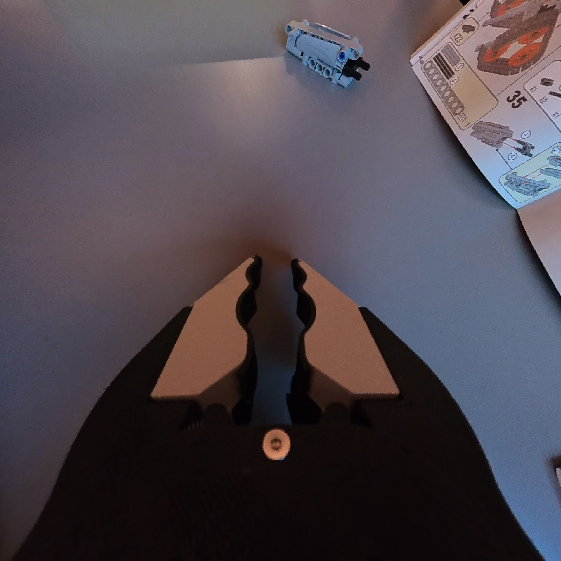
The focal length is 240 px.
I'd like the distance from the camera to point column 286, row 61. No need to be exact. Answer: 21 centimetres
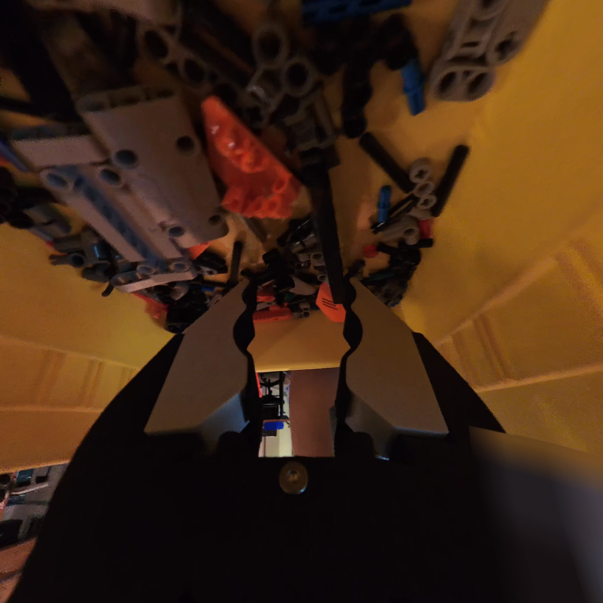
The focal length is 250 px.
I'd like the distance from the camera to point column 397, row 339. No need to be exact. Answer: 9 centimetres
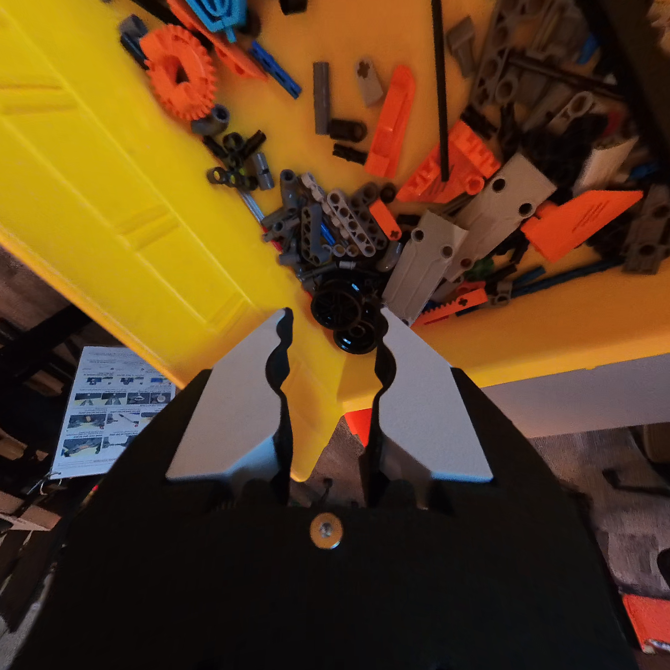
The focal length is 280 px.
I'd like the distance from the camera to point column 336, row 409. No need to be exact. Answer: 19 centimetres
